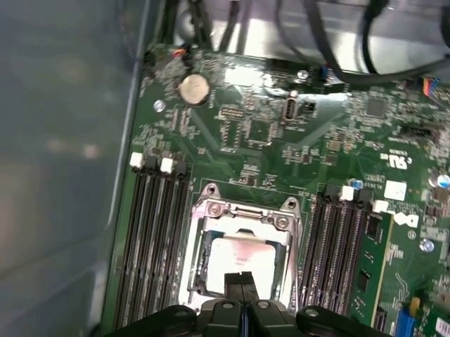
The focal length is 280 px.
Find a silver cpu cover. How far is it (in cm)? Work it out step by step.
Pixel: (235, 236)
Opposite edges: (187, 245), (297, 251)
Size in pixels = √((297 - 187)² + (251 - 245)²) = 110 px
True size ≈ 7.5 cm
Depth = focal length × true size / size in pixels = 280 × 7.5 / 110 = 19.1 cm
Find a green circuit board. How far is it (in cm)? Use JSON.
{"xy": [382, 137], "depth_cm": 18.6}
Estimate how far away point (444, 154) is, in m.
0.18
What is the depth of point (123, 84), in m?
0.18
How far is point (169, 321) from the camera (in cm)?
9.7
